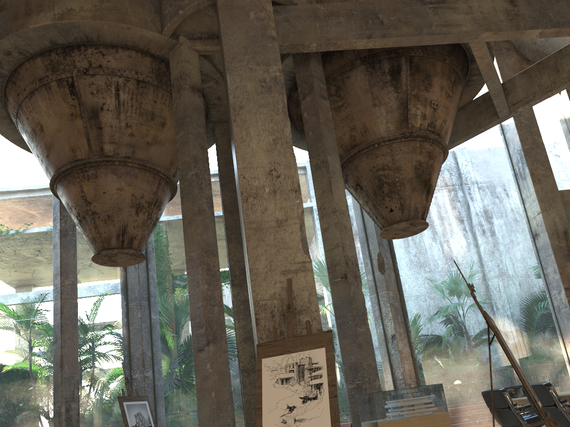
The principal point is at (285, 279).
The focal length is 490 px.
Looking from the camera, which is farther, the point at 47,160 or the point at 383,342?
the point at 383,342

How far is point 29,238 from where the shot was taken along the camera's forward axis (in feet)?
137

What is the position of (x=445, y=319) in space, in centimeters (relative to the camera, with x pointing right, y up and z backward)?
(1549, -390, -4718)

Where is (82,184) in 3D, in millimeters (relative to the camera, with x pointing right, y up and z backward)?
(-3033, 1429, -7332)

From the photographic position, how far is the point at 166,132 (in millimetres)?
7710

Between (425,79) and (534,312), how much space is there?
47186mm

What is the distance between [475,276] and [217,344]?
4940 cm

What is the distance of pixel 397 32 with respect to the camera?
678 cm

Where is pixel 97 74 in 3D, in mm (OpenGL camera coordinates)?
(-2700, 2956, -7052)

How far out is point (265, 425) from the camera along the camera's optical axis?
3.93 meters

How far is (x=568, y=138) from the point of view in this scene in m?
44.6

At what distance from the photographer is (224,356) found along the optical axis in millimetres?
6068

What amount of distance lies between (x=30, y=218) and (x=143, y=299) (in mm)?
39688

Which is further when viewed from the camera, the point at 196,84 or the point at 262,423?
the point at 196,84

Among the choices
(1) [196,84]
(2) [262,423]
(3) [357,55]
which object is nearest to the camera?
(2) [262,423]

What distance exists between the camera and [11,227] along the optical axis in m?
44.0

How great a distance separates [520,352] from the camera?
1932 inches

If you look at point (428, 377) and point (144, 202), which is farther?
point (428, 377)

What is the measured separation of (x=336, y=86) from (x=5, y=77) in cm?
506

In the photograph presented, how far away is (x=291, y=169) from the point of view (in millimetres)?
5092

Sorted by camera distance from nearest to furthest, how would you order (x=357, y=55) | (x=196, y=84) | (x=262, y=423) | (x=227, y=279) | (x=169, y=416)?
(x=262, y=423) < (x=196, y=84) < (x=357, y=55) < (x=169, y=416) < (x=227, y=279)

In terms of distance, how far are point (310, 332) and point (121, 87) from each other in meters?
5.15

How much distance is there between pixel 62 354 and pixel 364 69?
6.98 meters
